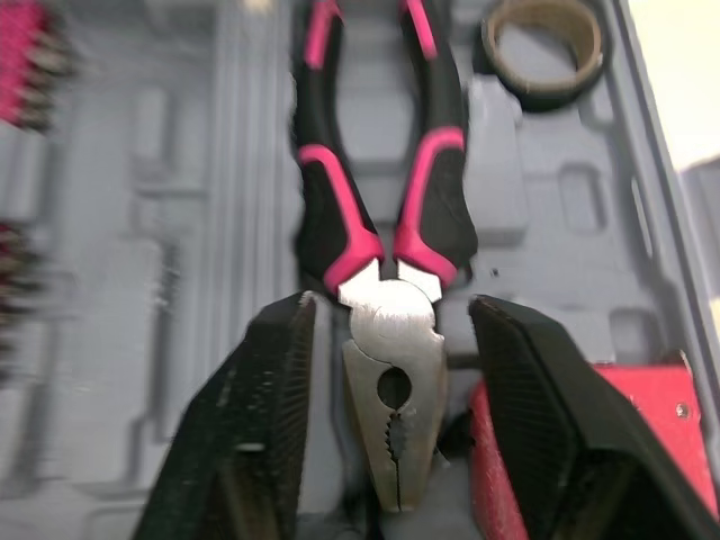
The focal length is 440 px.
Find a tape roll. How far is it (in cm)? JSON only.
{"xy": [570, 21], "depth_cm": 14.7}
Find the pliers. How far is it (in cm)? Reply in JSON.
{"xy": [394, 357], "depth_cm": 10.8}
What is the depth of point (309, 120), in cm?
13.0
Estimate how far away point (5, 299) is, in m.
0.122
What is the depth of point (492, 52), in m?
0.144
